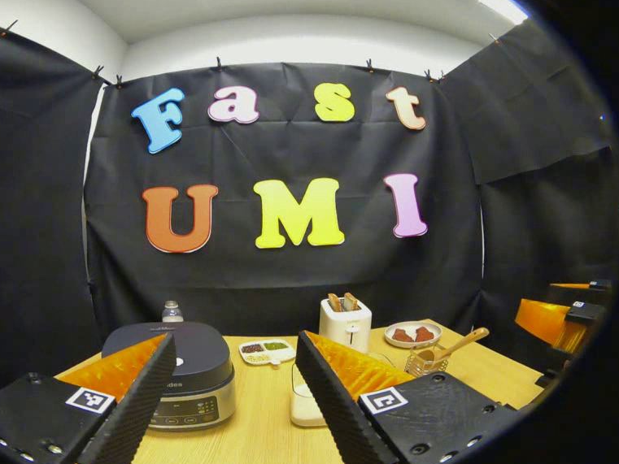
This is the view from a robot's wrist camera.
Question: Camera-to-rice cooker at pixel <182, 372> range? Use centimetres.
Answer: 25.9 centimetres, roughly.

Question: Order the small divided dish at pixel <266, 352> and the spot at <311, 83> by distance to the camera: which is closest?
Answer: Going with the small divided dish at pixel <266, 352>.

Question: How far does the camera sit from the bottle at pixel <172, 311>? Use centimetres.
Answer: Estimated at 61.3 centimetres.

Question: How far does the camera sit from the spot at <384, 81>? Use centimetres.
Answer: 103.3 centimetres or so.

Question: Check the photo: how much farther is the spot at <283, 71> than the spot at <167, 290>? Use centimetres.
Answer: 17.2 centimetres behind.

